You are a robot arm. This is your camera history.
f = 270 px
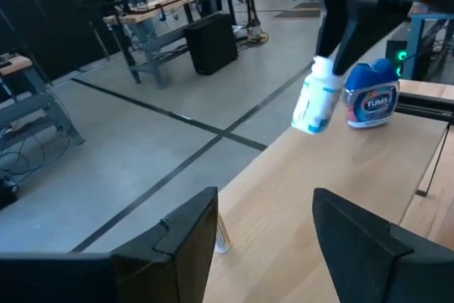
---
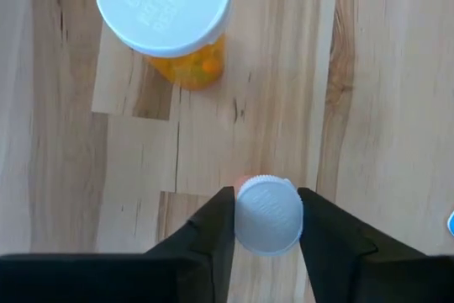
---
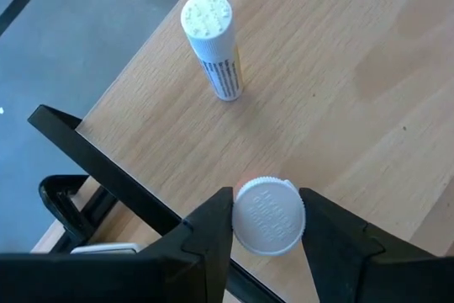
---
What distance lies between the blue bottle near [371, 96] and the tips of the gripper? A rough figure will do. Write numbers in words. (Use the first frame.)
Thirty-one centimetres

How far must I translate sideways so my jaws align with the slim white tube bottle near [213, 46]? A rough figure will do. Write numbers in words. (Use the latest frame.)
Two centimetres to the left

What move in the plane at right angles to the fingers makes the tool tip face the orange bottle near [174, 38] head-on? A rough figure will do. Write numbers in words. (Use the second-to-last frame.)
Three centimetres to the left, then six centimetres up

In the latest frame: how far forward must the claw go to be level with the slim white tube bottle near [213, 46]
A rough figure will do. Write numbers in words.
One centimetre

